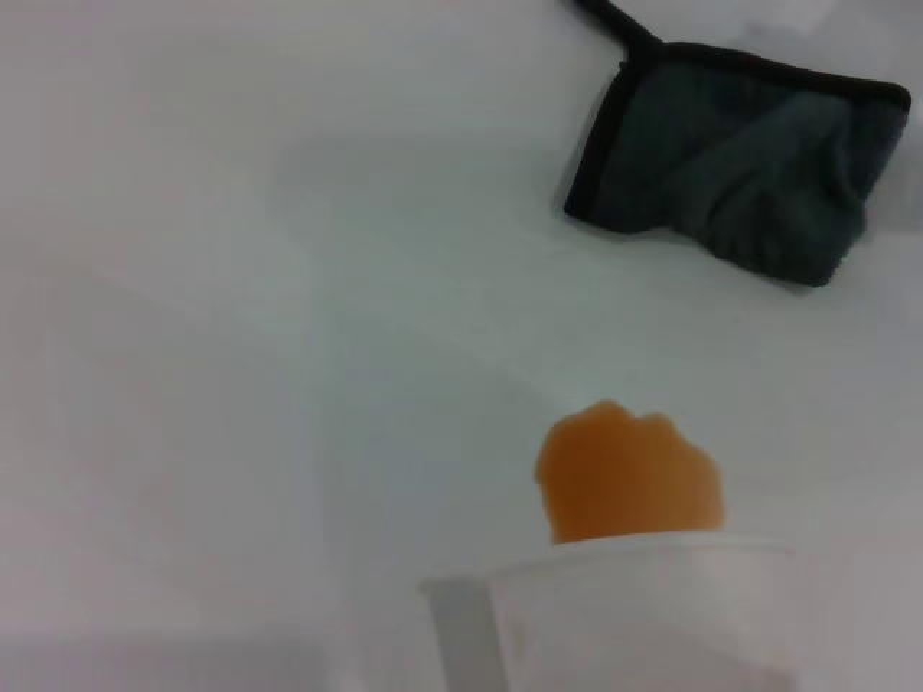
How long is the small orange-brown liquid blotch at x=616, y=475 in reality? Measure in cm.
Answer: 5.6 centimetres
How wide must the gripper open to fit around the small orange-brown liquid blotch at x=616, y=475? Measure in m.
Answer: 0.040 metres
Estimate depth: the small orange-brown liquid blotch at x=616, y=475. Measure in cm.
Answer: 26.5 centimetres
